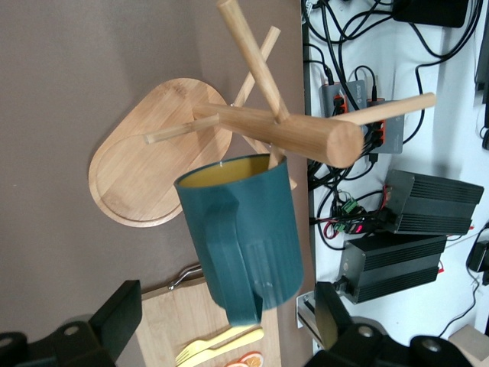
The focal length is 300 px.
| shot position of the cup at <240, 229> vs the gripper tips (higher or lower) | higher |
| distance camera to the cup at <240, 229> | 18.0 centimetres |
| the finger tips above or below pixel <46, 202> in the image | below |
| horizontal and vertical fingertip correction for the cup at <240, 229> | 0.6 centimetres right, 3.5 centimetres up |
